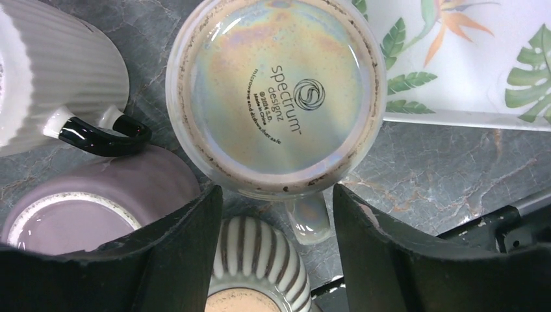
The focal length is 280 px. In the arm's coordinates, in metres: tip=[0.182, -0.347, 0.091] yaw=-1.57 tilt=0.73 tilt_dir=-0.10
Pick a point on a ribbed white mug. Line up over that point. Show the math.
Ribbed white mug: pixel (58, 71)
Spot straight below the gripper: (268, 163)
Gap right in the picture ≈ -0.106 m
Gap up in the picture ≈ 0.062 m
Picture right, in the arm's axes = (cos(yaw), sin(yaw)) = (cos(-1.57), sin(-1.57)) = (0.001, -1.000)
Picture up, in the arm's axes = (-sin(yaw), cos(yaw)) = (1.000, 0.001)
Move = gap right · picture right + gap up · picture up = -0.106 · (0.001, -1.000) + 0.062 · (1.000, 0.001) = (0.062, 0.106) m
New position = tip + move = (0.182, -0.347) + (0.062, 0.106) = (0.244, -0.241) m
Distance to move = √(0.062² + 0.106²) = 0.123 m
Lined up to begin with (within 0.02 m)? 0.123 ≥ 0.02, so no
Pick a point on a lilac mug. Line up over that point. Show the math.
Lilac mug: pixel (71, 221)
Spot straight below the gripper: (268, 163)
Gap right in the picture ≈ -0.103 m
Gap up in the picture ≈ -0.011 m
Picture right, in the arm's axes = (cos(yaw), sin(yaw)) = (cos(-1.57), sin(-1.57)) = (0.001, -1.000)
Picture up, in the arm's axes = (-sin(yaw), cos(yaw)) = (1.000, 0.001)
Move = gap right · picture right + gap up · picture up = -0.103 · (0.001, -1.000) + (-0.011) · (1.000, 0.001) = (-0.011, 0.103) m
New position = tip + move = (0.182, -0.347) + (-0.011, 0.103) = (0.171, -0.244) m
Distance to move = √((-0.011)² + 0.103²) = 0.104 m
Lined up to begin with (within 0.02 m)? 0.104 ≥ 0.02, so no
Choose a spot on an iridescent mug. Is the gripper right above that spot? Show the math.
Iridescent mug: pixel (276, 97)
Spot straight below the gripper: (268, 163)
Gap right in the picture ≈ -0.002 m
Gap up in the picture ≈ 0.047 m
Picture right, in the arm's axes = (cos(yaw), sin(yaw)) = (cos(-1.57), sin(-1.57)) = (0.001, -1.000)
Picture up, in the arm's axes = (-sin(yaw), cos(yaw)) = (1.000, 0.001)
Move = gap right · picture right + gap up · picture up = -0.002 · (0.001, -1.000) + 0.047 · (1.000, 0.001) = (0.047, 0.002) m
New position = tip + move = (0.182, -0.347) + (0.047, 0.002) = (0.229, -0.345) m
Distance to move = √(0.047² + 0.002²) = 0.047 m
Lined up (within 0.02 m)? 0.047 ≥ 0.02, so no
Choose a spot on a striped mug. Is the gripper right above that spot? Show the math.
Striped mug: pixel (250, 266)
Spot straight below the gripper: (268, 163)
Gap right in the picture ≈ -0.015 m
Gap up in the picture ≈ -0.050 m
Picture right, in the arm's axes = (cos(yaw), sin(yaw)) = (cos(-1.57), sin(-1.57)) = (0.001, -1.000)
Picture up, in the arm's axes = (-sin(yaw), cos(yaw)) = (1.000, 0.001)
Move = gap right · picture right + gap up · picture up = -0.015 · (0.001, -1.000) + (-0.050) · (1.000, 0.001) = (-0.050, 0.015) m
New position = tip + move = (0.182, -0.347) + (-0.050, 0.015) = (0.132, -0.332) m
Distance to move = √((-0.050)² + 0.015²) = 0.052 m
Lined up (within 0.02 m)? 0.052 ≥ 0.02, so no
